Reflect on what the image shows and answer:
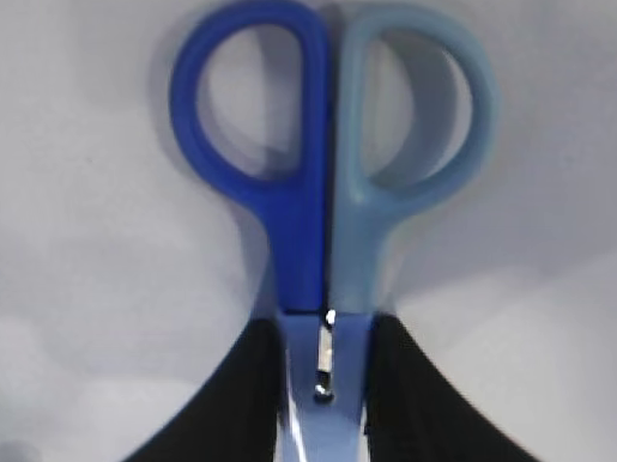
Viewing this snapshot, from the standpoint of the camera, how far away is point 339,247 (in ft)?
0.338

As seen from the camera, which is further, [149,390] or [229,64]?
[149,390]

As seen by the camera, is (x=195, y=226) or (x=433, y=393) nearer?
(x=433, y=393)

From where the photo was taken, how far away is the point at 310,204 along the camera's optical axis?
0.329 ft

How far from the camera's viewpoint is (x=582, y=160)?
103mm

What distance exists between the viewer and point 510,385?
0.124m

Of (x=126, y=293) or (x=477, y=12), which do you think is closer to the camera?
(x=477, y=12)

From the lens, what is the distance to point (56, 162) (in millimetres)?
104

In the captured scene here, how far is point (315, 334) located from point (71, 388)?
5.4 centimetres

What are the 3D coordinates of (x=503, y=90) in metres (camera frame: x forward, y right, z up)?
(0.098, 0.033, 0.024)

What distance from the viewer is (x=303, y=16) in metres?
0.091

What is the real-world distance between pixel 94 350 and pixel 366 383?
0.180ft

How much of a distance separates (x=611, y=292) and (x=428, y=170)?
4.6 centimetres

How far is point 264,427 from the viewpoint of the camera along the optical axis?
0.096 m

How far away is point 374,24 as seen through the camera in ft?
0.296

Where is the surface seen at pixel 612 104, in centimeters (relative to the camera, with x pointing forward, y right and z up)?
(9.9, 5.2, 2.2)

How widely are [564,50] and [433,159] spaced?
2.7 cm

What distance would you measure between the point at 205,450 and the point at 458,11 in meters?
0.075

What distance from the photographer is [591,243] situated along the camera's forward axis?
0.361ft

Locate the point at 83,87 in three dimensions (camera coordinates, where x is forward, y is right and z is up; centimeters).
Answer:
(9.9, -3.7, 2.4)

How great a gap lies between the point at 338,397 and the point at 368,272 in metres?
0.027
